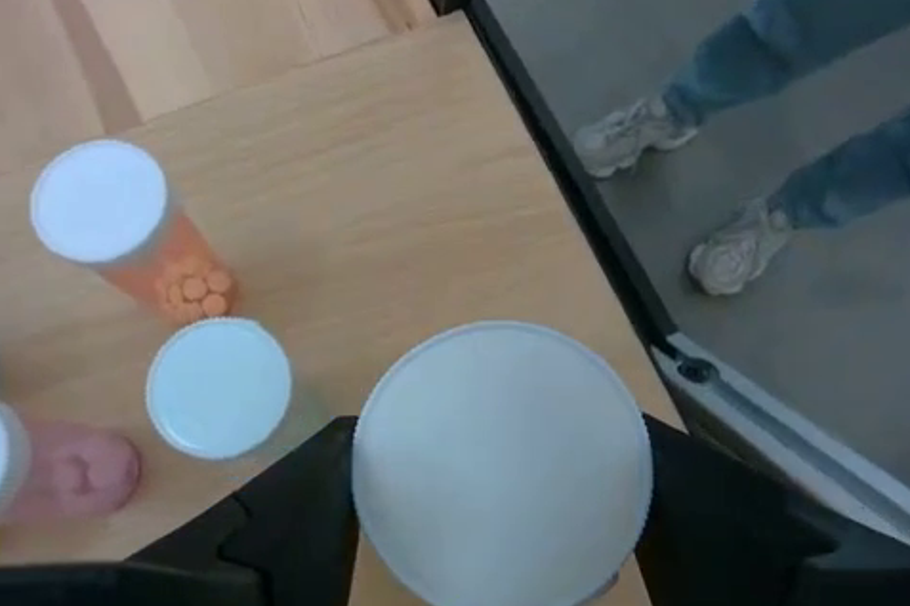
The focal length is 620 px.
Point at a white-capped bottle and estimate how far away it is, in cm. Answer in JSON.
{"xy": [502, 469], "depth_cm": 8.7}
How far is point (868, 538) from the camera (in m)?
0.063
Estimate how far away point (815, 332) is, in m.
1.098
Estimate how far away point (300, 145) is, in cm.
18.8
